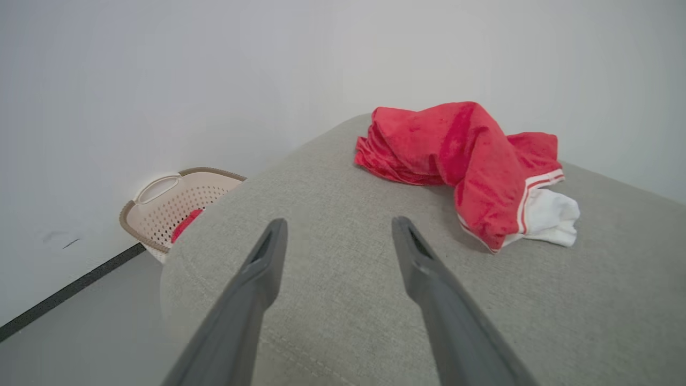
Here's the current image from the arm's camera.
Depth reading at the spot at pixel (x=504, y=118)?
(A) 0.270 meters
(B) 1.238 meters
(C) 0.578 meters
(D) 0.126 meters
(C) 0.578 meters
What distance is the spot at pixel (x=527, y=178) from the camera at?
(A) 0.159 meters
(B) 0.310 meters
(B) 0.310 meters
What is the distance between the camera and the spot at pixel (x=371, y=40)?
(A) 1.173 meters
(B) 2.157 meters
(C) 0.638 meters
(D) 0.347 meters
(C) 0.638 meters
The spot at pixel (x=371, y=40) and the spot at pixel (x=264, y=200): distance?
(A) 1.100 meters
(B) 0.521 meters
(B) 0.521 meters
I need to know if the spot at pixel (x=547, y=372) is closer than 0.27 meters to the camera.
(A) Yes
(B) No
(A) Yes
